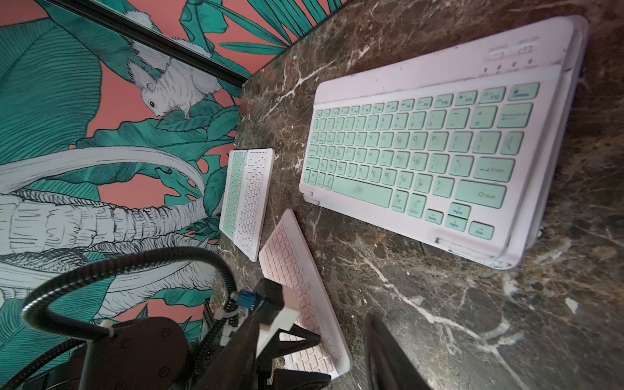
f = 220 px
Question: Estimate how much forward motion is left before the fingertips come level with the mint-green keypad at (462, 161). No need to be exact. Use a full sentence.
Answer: The forward offset of the mint-green keypad at (462, 161) from the gripper's fingertips along the gripper's pointing direction is 10 centimetres.

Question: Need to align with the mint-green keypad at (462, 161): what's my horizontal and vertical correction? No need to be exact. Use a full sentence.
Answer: The sideways and vertical offset from the gripper's axis to the mint-green keypad at (462, 161) is 11 centimetres right and 4 centimetres up.

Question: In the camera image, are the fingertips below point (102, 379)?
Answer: No.

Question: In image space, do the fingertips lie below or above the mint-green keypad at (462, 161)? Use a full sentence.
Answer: The fingertips appear below the mint-green keypad at (462, 161) in the shot.

